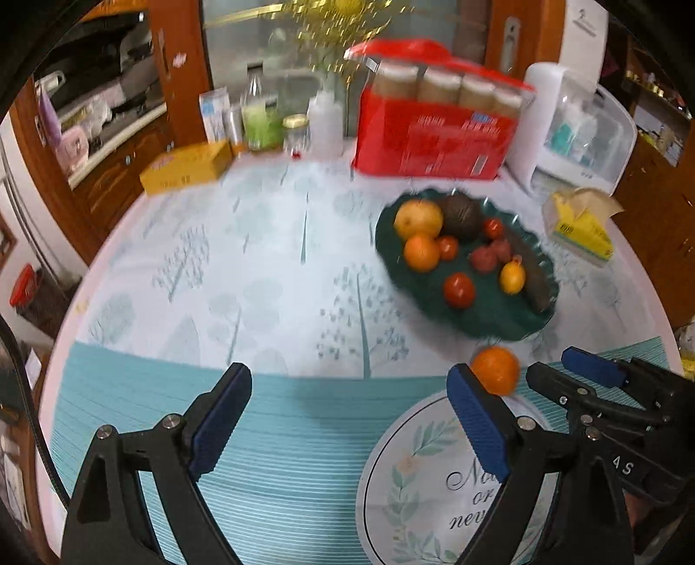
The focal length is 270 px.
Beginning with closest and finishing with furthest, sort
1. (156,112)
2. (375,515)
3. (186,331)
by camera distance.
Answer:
(375,515), (186,331), (156,112)

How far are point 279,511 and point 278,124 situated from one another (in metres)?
0.570

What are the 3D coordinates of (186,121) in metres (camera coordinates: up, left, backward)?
(0.409, 0.377, -0.450)

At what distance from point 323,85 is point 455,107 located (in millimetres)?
226

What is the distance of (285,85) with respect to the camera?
37.5 cm

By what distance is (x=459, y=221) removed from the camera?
0.915 feet

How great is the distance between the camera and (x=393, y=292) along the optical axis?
0.278m

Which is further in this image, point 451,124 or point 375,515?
point 451,124

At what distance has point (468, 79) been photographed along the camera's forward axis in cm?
27.4

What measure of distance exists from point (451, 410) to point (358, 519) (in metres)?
0.122

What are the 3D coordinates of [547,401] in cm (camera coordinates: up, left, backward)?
(-11.0, -20.8, -20.1)

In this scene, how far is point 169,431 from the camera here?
6.3 cm

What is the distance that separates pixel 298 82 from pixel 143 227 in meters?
0.373

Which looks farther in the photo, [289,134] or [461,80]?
[289,134]

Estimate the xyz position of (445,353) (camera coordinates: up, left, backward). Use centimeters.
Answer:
(-5.6, -9.5, -23.8)

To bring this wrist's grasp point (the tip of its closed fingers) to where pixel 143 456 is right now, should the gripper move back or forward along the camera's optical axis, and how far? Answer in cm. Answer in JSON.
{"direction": "back", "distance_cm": 7.8}

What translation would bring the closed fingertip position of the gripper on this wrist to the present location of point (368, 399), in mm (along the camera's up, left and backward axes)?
(-54, -19, -83)

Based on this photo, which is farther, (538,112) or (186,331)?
(538,112)

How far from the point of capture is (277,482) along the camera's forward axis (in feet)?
0.556

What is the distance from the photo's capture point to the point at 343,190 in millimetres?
390

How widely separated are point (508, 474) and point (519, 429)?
17 mm

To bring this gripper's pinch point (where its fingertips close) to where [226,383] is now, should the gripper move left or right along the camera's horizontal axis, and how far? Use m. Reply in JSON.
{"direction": "left", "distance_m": 0.046}

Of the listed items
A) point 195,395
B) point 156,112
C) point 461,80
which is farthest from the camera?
point 156,112

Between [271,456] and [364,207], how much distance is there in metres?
0.324

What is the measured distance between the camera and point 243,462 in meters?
0.177

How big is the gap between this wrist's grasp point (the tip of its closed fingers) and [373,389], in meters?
0.103

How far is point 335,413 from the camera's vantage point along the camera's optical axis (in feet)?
0.678
